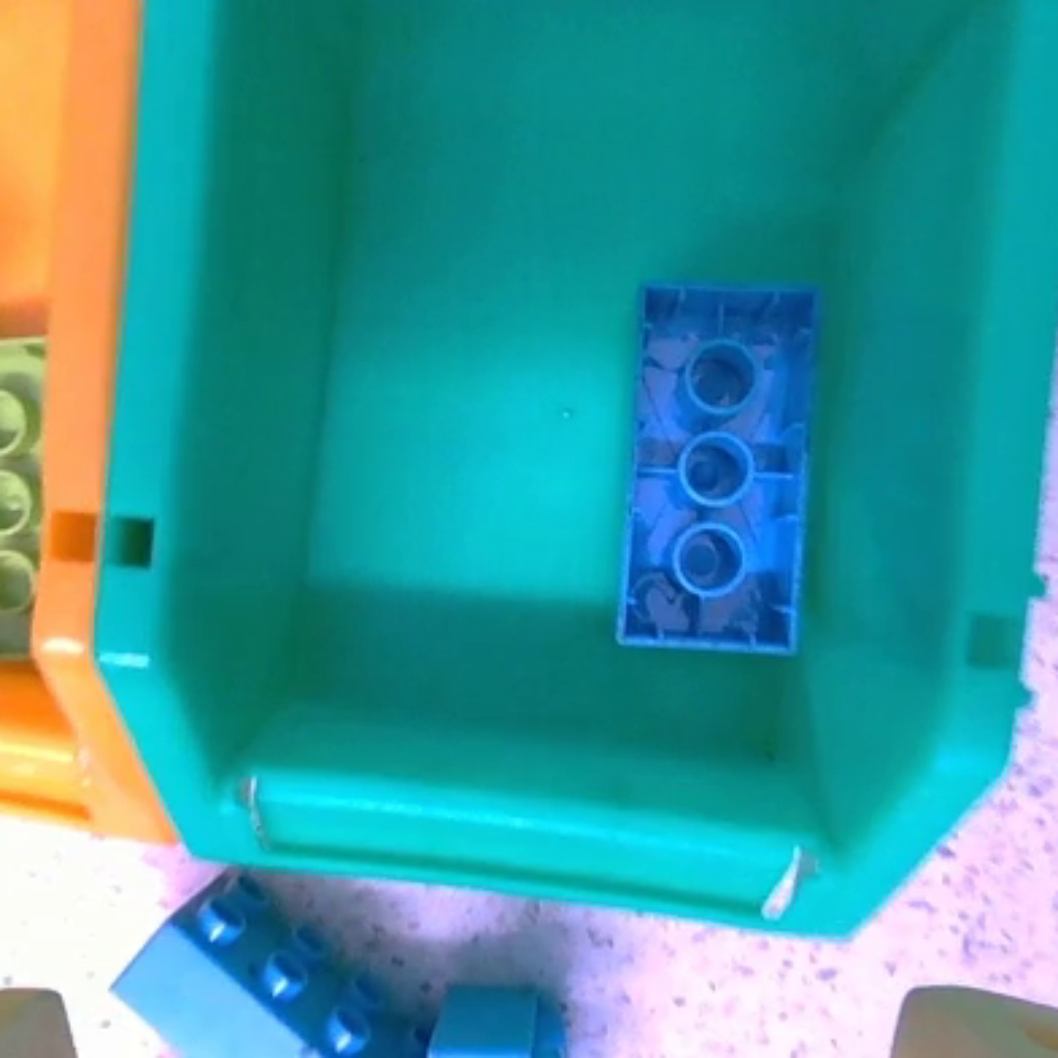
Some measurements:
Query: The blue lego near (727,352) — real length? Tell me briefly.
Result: Roughly 6cm at its longest.
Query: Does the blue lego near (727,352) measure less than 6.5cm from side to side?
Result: Yes.
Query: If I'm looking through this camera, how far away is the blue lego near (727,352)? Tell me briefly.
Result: Depth: 19cm.
